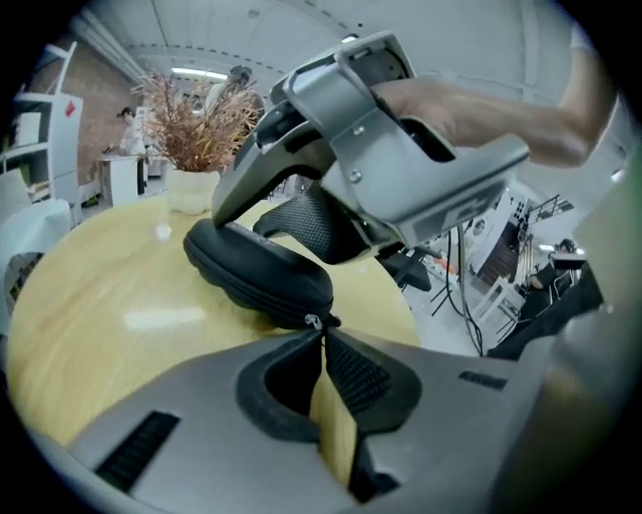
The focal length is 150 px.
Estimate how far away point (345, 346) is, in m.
0.067
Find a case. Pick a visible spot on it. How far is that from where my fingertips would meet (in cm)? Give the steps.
Where the fingertips would meet: pixel (333, 324), depth ≈ 11.0 cm
Case: pixel (252, 266), depth ≈ 9.9 cm
Forward = object depth - fingertip depth = 9.9 - 11.0 = -1.1 cm
Right of the fingertips ≈ -5.7 cm
Down from the fingertips ≈ -4.6 cm
Straight-line distance = √(forward² + right² + down²) = √((-1.1)² + (-5.7)² + (-4.6)²) = 7.4 cm
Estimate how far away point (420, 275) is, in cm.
102.3
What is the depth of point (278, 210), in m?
0.147
